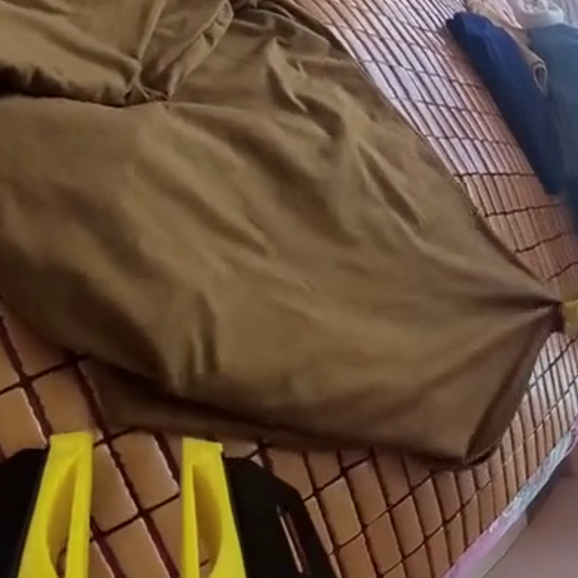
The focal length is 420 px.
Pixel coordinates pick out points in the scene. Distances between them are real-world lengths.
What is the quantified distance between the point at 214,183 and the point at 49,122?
0.08 m

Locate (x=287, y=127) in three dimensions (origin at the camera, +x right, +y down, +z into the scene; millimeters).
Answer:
(4, -98, 258)

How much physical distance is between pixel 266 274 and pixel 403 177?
16.6cm

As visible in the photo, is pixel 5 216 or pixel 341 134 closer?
pixel 5 216

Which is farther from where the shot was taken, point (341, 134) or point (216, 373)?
point (341, 134)

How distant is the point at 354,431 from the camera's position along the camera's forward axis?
0.732 feet

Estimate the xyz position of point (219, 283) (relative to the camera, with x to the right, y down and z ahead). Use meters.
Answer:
(-0.031, -0.003, 0.190)

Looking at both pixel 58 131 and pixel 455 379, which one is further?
pixel 455 379

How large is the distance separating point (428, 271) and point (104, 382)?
0.23m

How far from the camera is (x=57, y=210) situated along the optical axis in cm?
15.1

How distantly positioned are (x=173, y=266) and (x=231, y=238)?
40 millimetres

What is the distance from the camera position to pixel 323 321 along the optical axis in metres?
0.22

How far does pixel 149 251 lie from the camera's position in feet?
0.55

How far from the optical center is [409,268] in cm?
28.6

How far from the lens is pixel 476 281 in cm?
33.0

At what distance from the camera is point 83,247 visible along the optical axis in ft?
0.51

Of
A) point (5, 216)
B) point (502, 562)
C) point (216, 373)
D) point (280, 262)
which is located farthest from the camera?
point (502, 562)

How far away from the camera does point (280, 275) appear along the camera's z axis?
219 millimetres

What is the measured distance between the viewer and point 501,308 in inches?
13.79

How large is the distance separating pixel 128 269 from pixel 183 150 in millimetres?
72

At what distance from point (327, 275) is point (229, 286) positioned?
0.07 metres

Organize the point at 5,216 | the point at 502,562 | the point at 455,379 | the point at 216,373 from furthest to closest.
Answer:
the point at 502,562
the point at 455,379
the point at 216,373
the point at 5,216

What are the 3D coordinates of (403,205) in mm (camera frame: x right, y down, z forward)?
(82, -61, 307)
